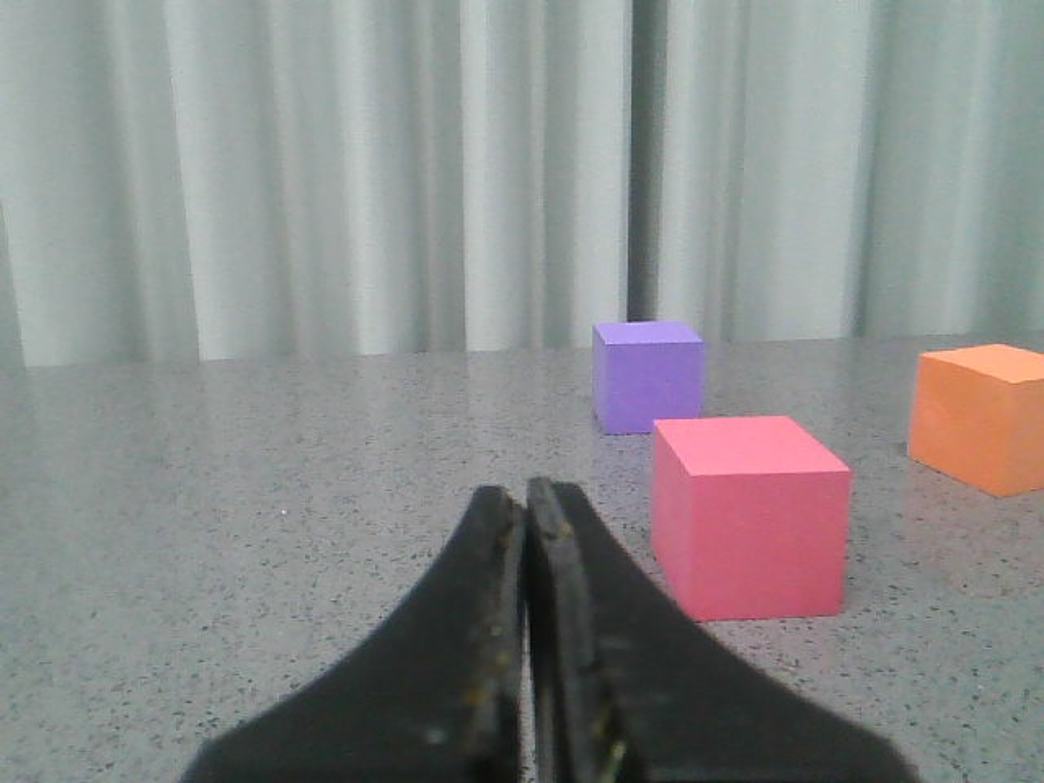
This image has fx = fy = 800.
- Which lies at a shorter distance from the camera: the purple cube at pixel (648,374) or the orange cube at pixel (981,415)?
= orange cube
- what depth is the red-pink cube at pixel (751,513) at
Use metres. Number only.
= 0.299
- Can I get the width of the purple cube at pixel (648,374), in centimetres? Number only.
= 7.2
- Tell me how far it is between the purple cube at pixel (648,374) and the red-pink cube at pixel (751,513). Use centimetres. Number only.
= 20.8
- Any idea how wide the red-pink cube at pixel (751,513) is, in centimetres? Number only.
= 8.2
